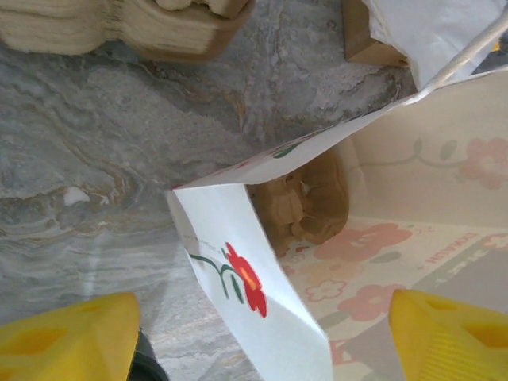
To back away from the bag @ <422, 162>, should the gripper move toward the left or right side of the image?
left
Is nudging the brown cup carrier @ <59, 27> to the right in the camera frame the way to close the gap between it and the gripper?
yes
